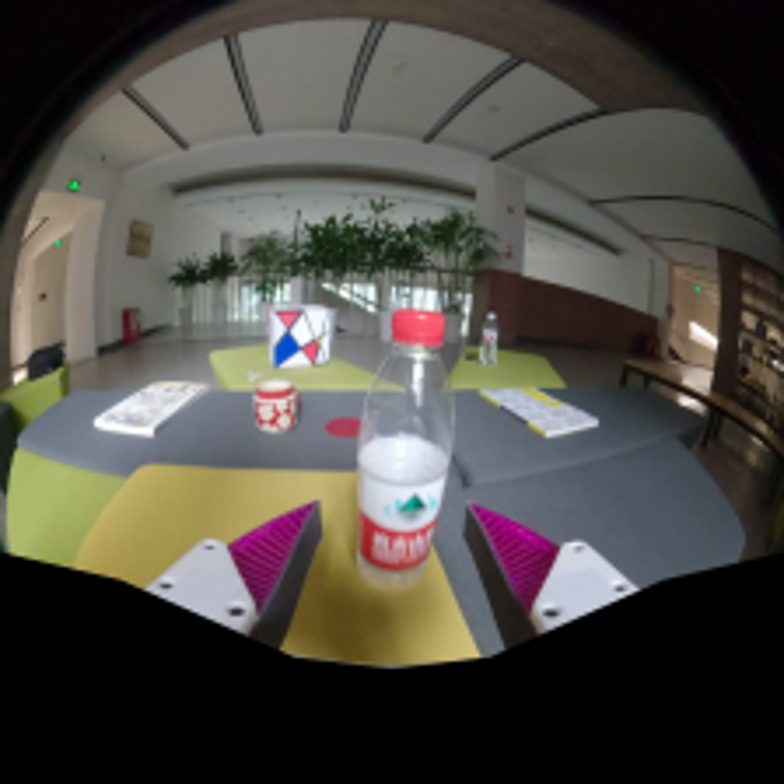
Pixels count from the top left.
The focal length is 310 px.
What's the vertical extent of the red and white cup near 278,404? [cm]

approximately 8.8 centimetres

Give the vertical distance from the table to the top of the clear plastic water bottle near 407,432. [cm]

approximately 26.2 centimetres

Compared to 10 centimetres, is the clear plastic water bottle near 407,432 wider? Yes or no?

no

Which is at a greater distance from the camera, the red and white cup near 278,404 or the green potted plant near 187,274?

the green potted plant

